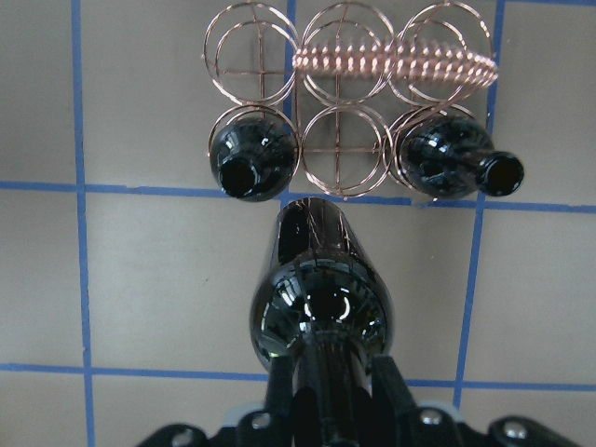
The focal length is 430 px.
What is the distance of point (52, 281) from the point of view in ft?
1.751

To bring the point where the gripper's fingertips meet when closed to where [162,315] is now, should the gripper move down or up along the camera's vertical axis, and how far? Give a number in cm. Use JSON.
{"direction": "down", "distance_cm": 5.9}

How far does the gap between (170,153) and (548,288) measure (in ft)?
1.625

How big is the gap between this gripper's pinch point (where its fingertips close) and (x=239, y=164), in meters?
0.145

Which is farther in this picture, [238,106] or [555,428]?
[555,428]

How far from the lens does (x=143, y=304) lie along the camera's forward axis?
0.540m

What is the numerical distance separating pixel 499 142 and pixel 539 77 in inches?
3.36

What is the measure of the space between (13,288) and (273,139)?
0.419m

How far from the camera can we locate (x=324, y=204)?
1.073 feet

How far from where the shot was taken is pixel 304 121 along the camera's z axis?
50.2cm

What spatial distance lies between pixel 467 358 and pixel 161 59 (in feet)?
1.721

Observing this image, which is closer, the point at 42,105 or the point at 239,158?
the point at 239,158

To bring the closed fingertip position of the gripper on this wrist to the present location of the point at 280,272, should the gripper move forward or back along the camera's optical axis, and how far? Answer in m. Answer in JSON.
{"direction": "forward", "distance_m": 0.054}

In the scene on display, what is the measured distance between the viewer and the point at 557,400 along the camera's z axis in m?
0.568

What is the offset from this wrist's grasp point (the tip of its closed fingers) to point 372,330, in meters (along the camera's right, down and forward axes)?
(0.021, -0.010, 0.037)

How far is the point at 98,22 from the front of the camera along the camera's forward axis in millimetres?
482

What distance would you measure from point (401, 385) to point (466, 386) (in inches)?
19.54

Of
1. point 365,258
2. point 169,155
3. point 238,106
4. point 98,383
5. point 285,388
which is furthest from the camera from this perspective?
point 98,383

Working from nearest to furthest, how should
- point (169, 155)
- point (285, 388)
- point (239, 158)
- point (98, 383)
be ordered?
point (285, 388), point (239, 158), point (169, 155), point (98, 383)

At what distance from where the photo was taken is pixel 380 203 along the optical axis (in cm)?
52.0

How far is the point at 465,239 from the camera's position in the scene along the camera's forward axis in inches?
20.84

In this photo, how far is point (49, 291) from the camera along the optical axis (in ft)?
1.757

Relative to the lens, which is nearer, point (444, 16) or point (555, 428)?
point (444, 16)

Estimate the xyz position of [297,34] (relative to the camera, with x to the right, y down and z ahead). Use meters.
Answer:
(-0.007, -0.208, 0.483)

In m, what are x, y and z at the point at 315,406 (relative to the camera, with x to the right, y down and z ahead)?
(0.004, 0.056, 0.130)

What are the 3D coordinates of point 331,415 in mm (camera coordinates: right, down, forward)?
(8, 57, 125)

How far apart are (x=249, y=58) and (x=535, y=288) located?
0.448 meters
